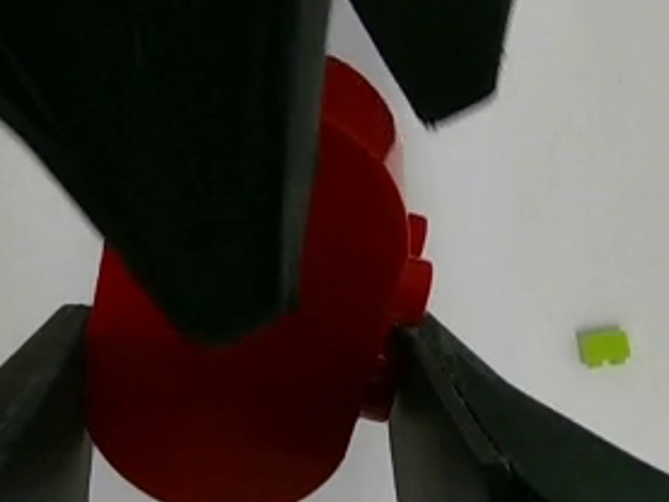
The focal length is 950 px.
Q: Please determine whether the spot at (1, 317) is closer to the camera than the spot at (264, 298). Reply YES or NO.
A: NO
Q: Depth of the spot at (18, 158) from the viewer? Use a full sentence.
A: Looking through the camera, the spot at (18, 158) is about 36.9 centimetres away.
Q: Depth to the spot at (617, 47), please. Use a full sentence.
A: The z-distance from the camera to the spot at (617, 47) is 36.7 centimetres.
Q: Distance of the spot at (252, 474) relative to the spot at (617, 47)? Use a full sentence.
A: The segment joining the spot at (617, 47) and the spot at (252, 474) has a length of 28.3 centimetres.
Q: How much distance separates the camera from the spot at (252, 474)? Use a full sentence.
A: Relative to the camera, the spot at (252, 474) sits at a depth of 13.5 centimetres.
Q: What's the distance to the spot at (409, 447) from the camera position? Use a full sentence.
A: The spot at (409, 447) is at a depth of 12.7 centimetres.
